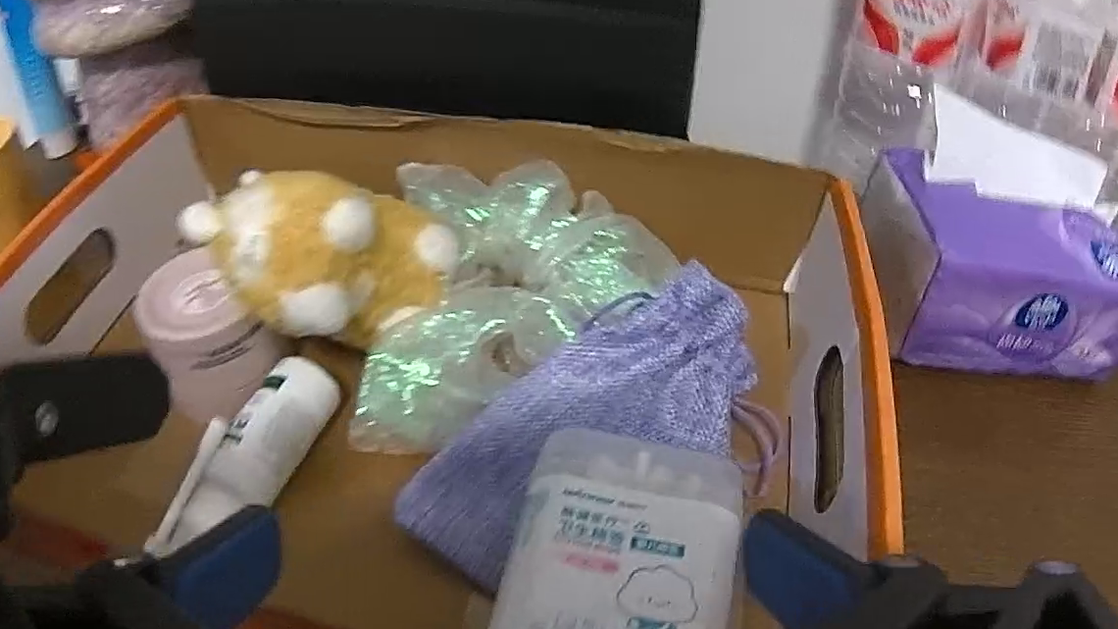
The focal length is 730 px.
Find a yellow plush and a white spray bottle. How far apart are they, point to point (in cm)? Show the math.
Yellow plush: pixel (319, 253), depth ≈ 22.5 cm
White spray bottle: pixel (270, 420), depth ≈ 25.0 cm
Gap across the image ≈ 6.1 cm
Depth gap = 25.0 - 22.5 = 2.5 cm
Distance = sqrt(gap across the image^2 + depth gap^2) = sqrt(6.1^2 + 2.5^2) = 6.6 cm
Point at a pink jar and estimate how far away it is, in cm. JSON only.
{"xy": [201, 322], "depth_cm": 25.1}
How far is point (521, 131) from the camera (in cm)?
30.8
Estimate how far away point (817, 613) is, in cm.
10.1
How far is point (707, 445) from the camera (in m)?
0.238
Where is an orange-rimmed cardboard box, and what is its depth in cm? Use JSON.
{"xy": [873, 322], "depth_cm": 21.6}
